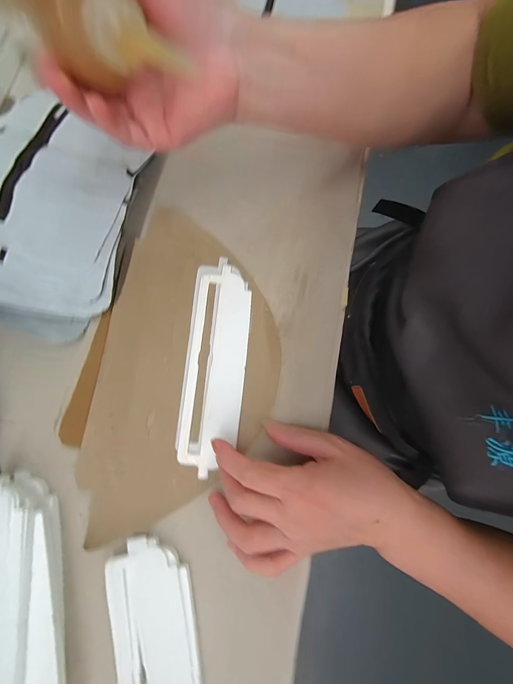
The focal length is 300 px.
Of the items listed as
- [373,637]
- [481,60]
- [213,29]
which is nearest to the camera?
[213,29]

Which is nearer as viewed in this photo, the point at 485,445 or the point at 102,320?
the point at 485,445

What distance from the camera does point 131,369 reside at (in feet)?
0.93

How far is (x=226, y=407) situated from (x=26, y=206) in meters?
0.25

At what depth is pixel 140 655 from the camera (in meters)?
0.23

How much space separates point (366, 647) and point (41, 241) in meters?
2.04

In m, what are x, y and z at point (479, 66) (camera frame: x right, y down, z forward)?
(0.168, -0.208, 0.229)

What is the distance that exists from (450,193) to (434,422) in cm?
17.3

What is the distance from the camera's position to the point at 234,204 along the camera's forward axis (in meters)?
0.30

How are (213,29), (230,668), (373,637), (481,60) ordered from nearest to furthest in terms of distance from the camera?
1. (213,29)
2. (481,60)
3. (230,668)
4. (373,637)

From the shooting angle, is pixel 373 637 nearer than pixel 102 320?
No

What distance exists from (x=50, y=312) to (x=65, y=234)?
2.80 inches

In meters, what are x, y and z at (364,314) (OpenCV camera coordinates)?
(0.147, -0.038, 0.416)

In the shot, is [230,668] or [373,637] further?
[373,637]

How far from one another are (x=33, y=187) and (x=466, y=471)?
1.363ft

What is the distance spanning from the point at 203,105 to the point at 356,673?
2.01 metres

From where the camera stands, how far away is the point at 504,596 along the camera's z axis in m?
0.21

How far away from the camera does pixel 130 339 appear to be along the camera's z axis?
29.0 centimetres

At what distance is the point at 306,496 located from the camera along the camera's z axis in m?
0.21

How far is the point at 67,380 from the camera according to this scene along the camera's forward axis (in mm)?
281

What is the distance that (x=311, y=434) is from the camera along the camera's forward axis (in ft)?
0.82

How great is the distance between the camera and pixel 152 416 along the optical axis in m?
0.28

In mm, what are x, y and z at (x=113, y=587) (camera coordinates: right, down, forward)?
(-112, 192, 238)
